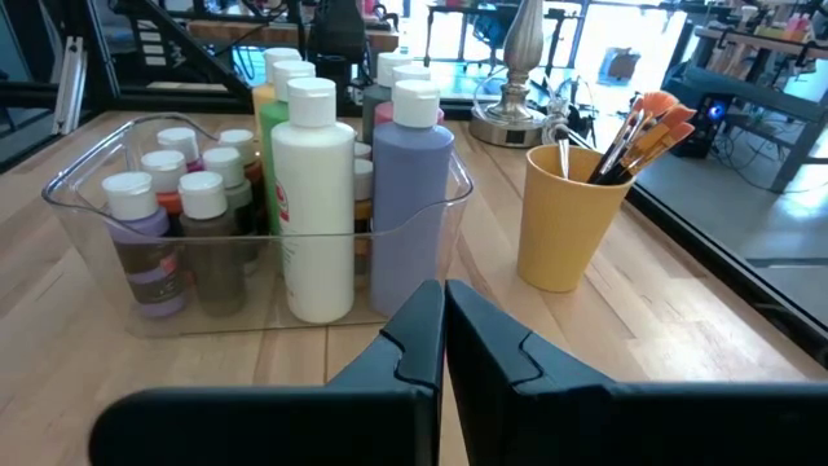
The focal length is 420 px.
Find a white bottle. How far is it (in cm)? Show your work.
Pixel: (312, 140)
Edges: (278, 200), (352, 200)
Span in the image = 352 - 278 = 74 px
True span ≈ 4.4 cm
Distance = focal length · true span / span in the image = 420 · 4.4 / 74 = 25.0 cm
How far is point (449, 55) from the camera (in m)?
4.559
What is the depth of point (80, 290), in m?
0.317
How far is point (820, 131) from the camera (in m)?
2.618
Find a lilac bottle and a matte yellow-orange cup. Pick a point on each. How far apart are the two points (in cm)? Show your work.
Lilac bottle: pixel (412, 143), depth ≈ 24.2 cm
Matte yellow-orange cup: pixel (571, 207), depth ≈ 30.2 cm
Difference in the image plane ≈ 12.0 cm
Depth difference = 30.2 - 24.2 = 6.0 cm
Straight-line distance = √(difference in the image plane² + depth difference²) = √(12.0² + 6.0²) = 13.4 cm
